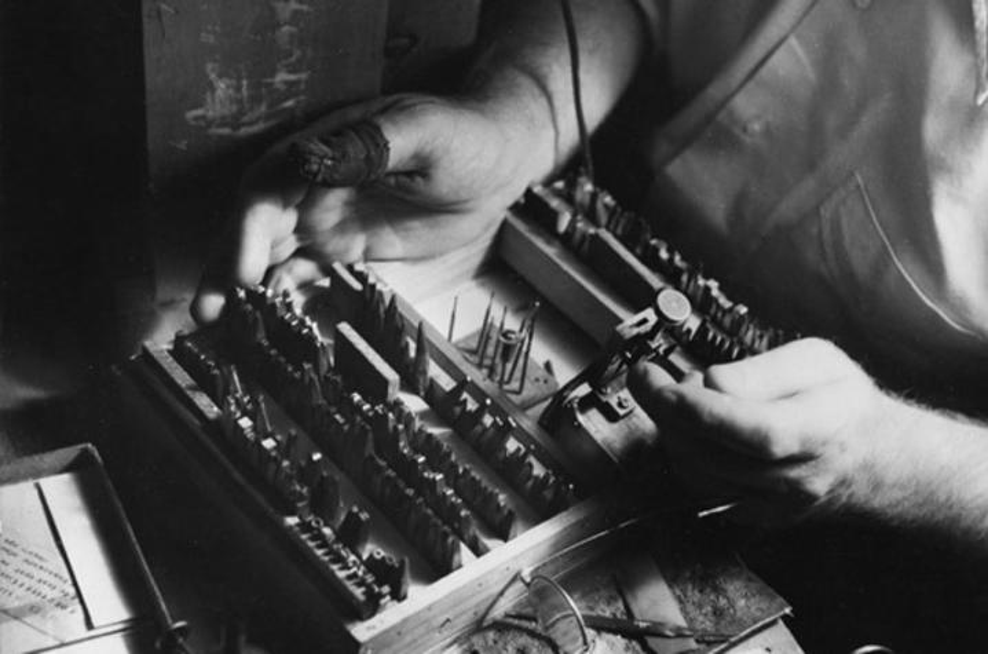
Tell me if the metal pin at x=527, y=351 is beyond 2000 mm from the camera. no
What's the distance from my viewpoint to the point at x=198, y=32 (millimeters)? about 706 mm
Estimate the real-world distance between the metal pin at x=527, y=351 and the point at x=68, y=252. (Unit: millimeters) about 225 mm
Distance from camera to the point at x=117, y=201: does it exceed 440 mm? yes
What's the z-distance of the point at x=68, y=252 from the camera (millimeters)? about 796 mm
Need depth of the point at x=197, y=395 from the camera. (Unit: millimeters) about 694 mm
